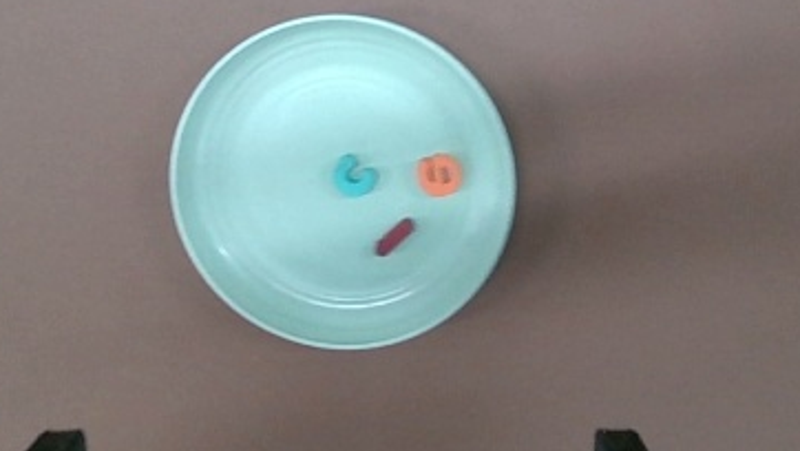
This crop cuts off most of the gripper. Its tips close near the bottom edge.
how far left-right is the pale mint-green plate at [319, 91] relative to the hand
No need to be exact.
left 0.04 meters
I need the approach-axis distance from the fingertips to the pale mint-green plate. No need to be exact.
about 0.34 meters
